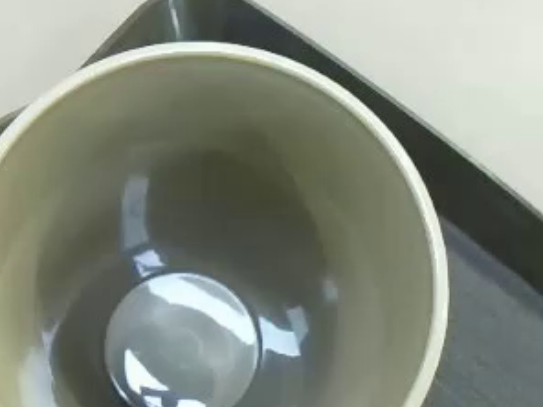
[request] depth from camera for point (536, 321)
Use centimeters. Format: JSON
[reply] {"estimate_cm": 29.2}
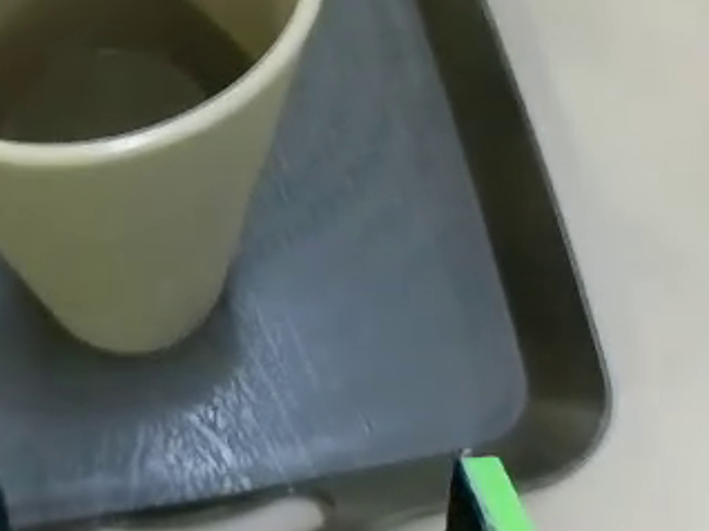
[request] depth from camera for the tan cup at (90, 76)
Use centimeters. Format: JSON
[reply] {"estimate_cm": 21.8}
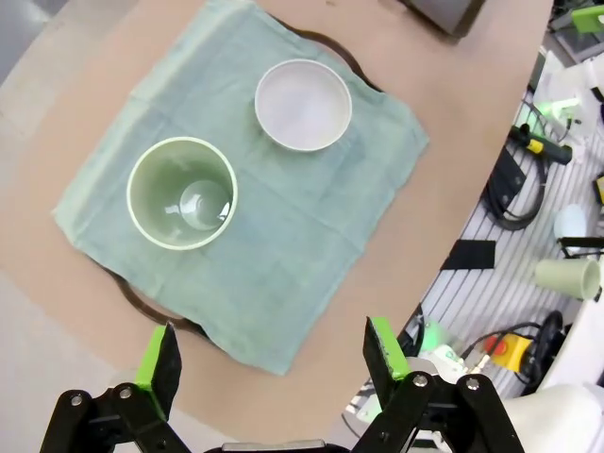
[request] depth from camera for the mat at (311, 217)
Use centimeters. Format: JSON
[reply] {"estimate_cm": 42.7}
